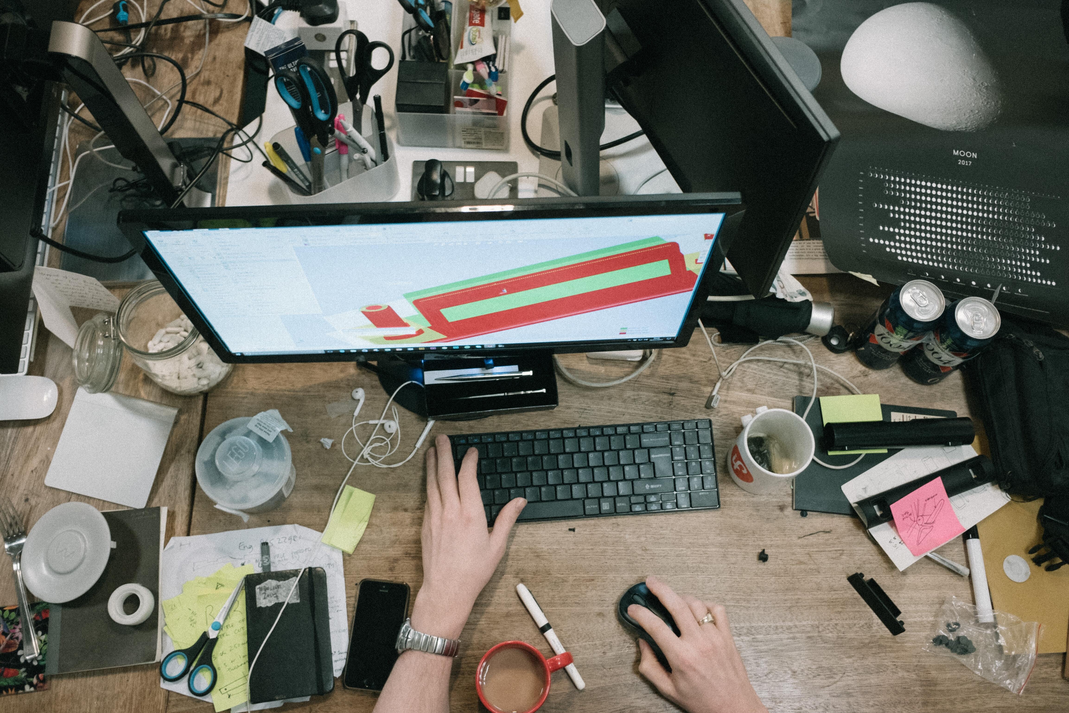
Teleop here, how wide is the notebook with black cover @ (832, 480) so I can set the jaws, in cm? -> I'd say 16.0 cm.
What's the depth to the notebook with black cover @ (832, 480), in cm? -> I'd say 90.1 cm.
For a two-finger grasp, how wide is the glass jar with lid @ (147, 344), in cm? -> Something like 11.2 cm.
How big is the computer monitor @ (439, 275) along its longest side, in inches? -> It measures roughly 21.1 in.
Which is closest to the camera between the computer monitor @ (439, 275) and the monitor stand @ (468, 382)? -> Going with the computer monitor.
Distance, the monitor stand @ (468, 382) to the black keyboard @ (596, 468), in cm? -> About 18.9 cm, straight-line.
